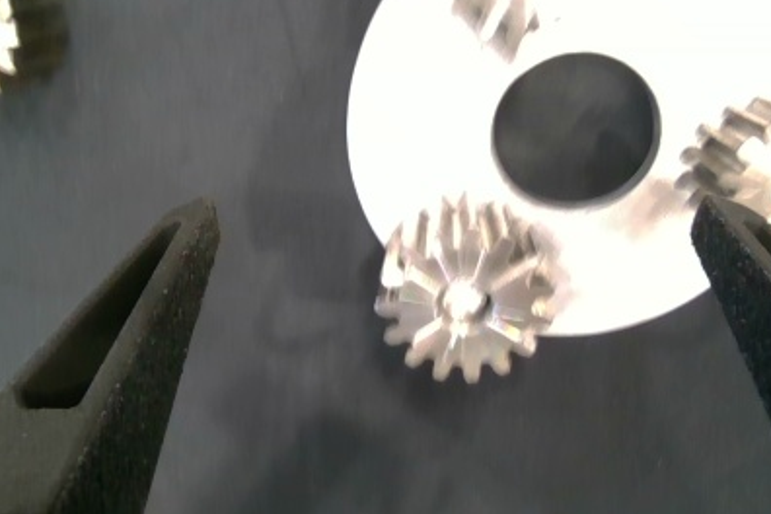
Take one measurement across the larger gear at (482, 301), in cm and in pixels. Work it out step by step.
True size ≈ 5.2 cm
Edge pixels: (385, 246), (541, 334)
Apparent size = √((541 − 385)² + (334 − 246)²) = 179 px
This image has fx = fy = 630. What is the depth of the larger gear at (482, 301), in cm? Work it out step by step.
Distance = focal length × true size ÷ apparent size = 630 × 5.2 ÷ 179 = 18.3 cm
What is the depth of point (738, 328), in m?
0.110
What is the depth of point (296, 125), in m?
0.202
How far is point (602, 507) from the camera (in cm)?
25.3
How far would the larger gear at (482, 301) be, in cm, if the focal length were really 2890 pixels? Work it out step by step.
Distance = focal length × true size ÷ apparent size = 2890 × 5.2 ÷ 179 = 84.0 cm
